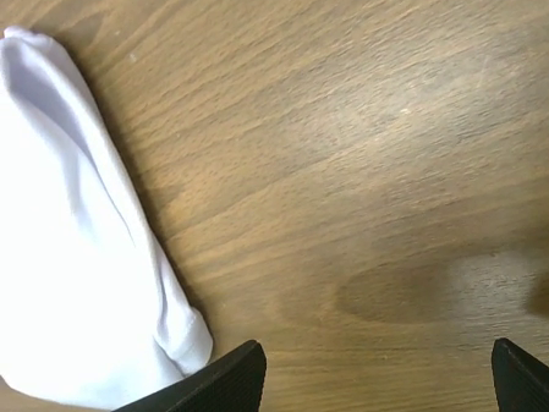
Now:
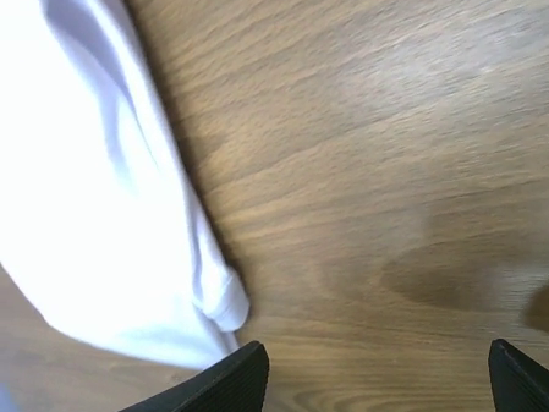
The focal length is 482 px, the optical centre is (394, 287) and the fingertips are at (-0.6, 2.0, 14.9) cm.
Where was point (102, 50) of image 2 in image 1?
[63, 117]
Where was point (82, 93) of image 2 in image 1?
[45, 156]
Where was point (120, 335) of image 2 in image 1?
[84, 387]
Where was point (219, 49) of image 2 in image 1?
[172, 109]
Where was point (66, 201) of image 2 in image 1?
[29, 259]
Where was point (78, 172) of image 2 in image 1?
[42, 231]
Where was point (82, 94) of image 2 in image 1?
[45, 157]
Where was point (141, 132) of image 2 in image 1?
[104, 188]
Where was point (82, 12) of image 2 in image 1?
[44, 85]
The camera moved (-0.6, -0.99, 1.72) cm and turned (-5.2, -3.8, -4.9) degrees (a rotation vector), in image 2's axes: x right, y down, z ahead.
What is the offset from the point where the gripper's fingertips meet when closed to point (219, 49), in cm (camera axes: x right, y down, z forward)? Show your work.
Match in image 1: (172, 109)
Lens distortion: small
With the camera's turn undone = (172, 109) rotated by (5.2, 3.8, 4.9) degrees = (220, 46)
Disparity in y = 46 - 49 = -3 px, too small to triangulate
Depth by eye: about 17.7 cm
Right of the camera: about -6.5 cm
Down from the camera: about -8.9 cm
Offset = (right, down, depth) - fingertips = (-6.5, -8.9, 17.7) - (-0.6, 2.0, 14.9) = (-5.9, -10.9, 2.8) cm
Would the fingertips close on that exact spot? no
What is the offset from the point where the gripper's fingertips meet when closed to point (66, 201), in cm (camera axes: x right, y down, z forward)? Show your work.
Match in image 1: (29, 259)
Lens distortion: small
With the camera's turn undone = (29, 259) rotated by (5.2, 3.8, 4.9) degrees = (78, 188)
Disparity in y = 188 - 201 = -13 px
Pixels from centre = 188 - 287 = -99 px
Depth = (focal length * move down - pixels from centre * move ahead) / disparity = (482 * (-0.99) - (-99) * 1.72) / (-13) = (-477.18 - (-170.28)) / (-13) = -306.9 / (-13) = 23.6 cm
Right of the camera: about -16.3 cm
Down from the camera: about -4.3 cm
Offset = (right, down, depth) - fingertips = (-16.3, -4.3, 23.6) - (-0.6, 2.0, 14.9) = (-15.7, -6.3, 8.7) cm
Would the fingertips close on that exact spot? no
